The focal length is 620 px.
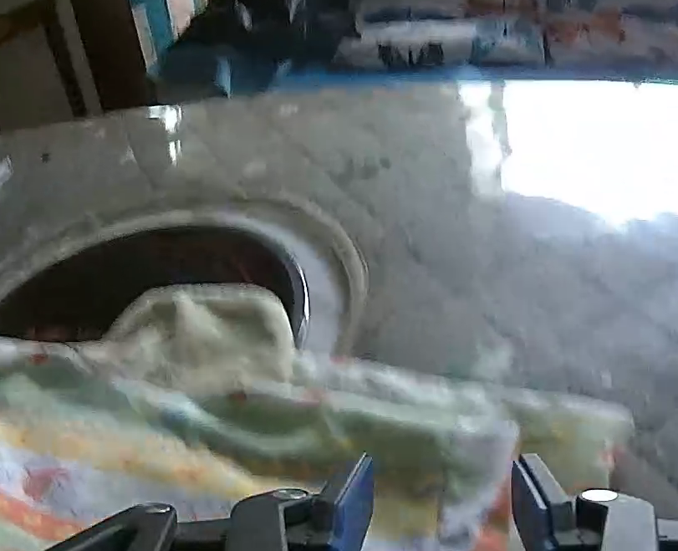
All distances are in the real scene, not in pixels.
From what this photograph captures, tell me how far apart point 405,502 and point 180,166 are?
369 millimetres

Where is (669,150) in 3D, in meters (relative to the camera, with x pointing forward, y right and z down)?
(0.361, 0.212, -0.086)

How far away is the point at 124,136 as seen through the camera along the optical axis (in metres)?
0.585

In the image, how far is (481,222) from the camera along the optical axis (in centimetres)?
32.3

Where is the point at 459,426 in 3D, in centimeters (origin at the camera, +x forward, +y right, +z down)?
(19.1, 3.8, 4.8)

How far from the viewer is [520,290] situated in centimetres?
27.1

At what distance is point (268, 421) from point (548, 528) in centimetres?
14.1

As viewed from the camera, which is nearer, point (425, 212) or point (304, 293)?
point (304, 293)

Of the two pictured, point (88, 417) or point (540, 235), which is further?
point (540, 235)

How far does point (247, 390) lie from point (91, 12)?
280.3cm

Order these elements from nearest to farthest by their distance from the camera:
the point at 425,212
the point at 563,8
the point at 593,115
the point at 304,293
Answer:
the point at 304,293, the point at 425,212, the point at 593,115, the point at 563,8

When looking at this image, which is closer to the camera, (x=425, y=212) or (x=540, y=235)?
(x=540, y=235)

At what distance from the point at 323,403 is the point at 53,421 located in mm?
118

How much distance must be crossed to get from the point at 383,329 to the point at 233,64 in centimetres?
137.5

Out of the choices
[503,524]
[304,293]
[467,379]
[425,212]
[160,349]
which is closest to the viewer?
[503,524]

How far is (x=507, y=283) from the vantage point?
0.276 metres

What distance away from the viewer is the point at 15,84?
2741mm

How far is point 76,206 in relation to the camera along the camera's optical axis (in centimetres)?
46.5

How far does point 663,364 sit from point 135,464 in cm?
20.3

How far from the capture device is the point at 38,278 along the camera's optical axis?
387 millimetres

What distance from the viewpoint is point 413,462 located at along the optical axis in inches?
7.39

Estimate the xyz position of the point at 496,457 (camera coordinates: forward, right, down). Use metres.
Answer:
(0.179, 0.047, 0.055)

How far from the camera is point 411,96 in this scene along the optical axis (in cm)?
50.7
